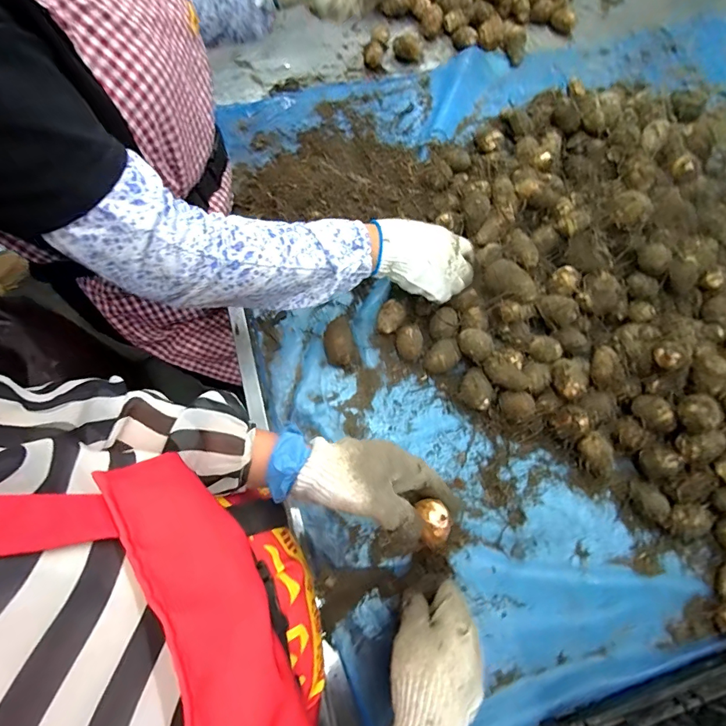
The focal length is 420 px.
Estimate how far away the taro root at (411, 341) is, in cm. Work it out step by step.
Edge pixels: (409, 324), (409, 362)
Real size ≈ 5.0 cm
Apparent size = 362 - 324 = 38 px
Distance from the camera = focal length * real size / apparent size = 420 * 5.0 / 38 = 55.3 cm
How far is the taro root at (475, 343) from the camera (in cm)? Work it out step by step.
Edge pixels: (458, 344), (494, 344)
Real size ≈ 4.5 cm
Apparent size = 494 - 458 = 36 px
Distance from the camera = focal length * real size / apparent size = 420 * 4.5 / 36 = 52.5 cm
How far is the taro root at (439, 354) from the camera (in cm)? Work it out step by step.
Edge pixels: (423, 358), (461, 358)
Real size ≈ 4.9 cm
Apparent size = 461 - 423 = 38 px
Distance from the camera = focal length * real size / apparent size = 420 * 4.9 / 38 = 54.2 cm
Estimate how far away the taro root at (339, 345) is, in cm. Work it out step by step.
Edge pixels: (332, 320), (347, 369)
Real size ≈ 6.7 cm
Apparent size = sqrt((347 - 332)^2 + (369 - 320)^2) = 51 px
Distance from the camera = focal length * real size / apparent size = 420 * 6.7 / 51 = 55.2 cm
